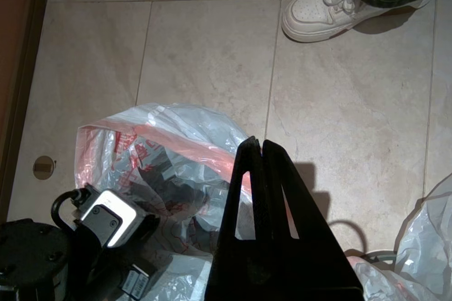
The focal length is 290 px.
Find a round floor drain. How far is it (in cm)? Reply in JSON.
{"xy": [43, 166], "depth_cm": 71.2}
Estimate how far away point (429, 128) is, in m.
0.54
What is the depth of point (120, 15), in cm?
69.1
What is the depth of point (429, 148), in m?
0.54
